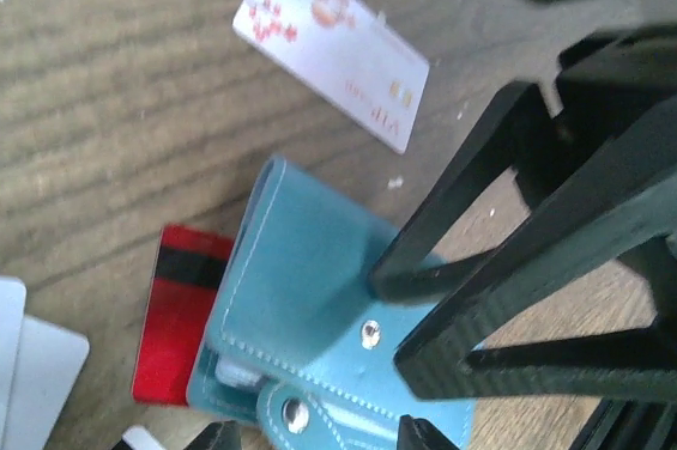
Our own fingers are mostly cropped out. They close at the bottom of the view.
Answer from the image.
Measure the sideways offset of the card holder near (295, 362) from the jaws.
0.7 cm to the left
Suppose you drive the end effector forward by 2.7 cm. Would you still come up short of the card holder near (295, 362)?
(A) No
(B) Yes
B
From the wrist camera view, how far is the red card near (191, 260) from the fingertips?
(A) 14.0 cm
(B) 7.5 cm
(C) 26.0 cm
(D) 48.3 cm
B
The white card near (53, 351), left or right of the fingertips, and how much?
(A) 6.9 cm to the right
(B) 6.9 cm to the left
B
